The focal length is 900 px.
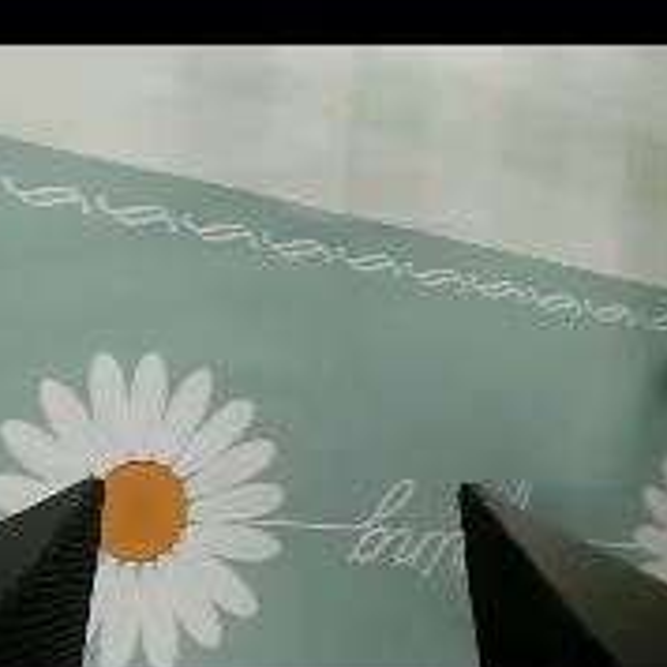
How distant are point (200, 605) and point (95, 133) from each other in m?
0.19

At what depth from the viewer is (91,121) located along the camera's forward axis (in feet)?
1.13

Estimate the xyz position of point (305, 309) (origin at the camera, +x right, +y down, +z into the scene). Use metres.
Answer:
(-0.012, -0.010, 0.379)

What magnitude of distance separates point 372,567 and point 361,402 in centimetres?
7.1

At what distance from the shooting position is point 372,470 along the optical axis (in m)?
0.39

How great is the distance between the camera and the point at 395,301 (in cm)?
40.0

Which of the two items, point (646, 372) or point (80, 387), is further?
point (646, 372)

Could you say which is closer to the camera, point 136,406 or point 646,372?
point 136,406

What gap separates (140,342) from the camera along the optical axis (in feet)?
1.13

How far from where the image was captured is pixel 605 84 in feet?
1.55

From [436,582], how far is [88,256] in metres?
0.20

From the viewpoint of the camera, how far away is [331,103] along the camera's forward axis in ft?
1.30

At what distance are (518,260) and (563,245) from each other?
0.097 feet

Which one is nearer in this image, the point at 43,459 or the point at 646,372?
the point at 43,459

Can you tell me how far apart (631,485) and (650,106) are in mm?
198

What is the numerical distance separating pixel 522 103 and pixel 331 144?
11.1cm

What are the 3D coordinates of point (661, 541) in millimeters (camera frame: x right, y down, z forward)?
(166, 106, 460)

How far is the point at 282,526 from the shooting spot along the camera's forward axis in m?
0.36

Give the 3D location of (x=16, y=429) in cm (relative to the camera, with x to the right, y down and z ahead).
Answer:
(-11.4, 3.4, 31.8)

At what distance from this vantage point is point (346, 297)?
389 millimetres

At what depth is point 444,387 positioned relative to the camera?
1.337 ft
